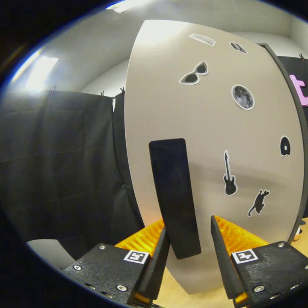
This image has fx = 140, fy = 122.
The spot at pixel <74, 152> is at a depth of 98.6 centimeters.
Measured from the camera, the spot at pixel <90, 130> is 108.9 centimeters away.
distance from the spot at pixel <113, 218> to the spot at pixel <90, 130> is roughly 85.0 centimeters
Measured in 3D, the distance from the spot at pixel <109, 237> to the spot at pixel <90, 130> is 103.4 centimeters.
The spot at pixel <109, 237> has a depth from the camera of 99.1 centimeters.
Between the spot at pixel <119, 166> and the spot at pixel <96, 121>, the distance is 49.3 centimeters.
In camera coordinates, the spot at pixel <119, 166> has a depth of 116.3 centimeters.
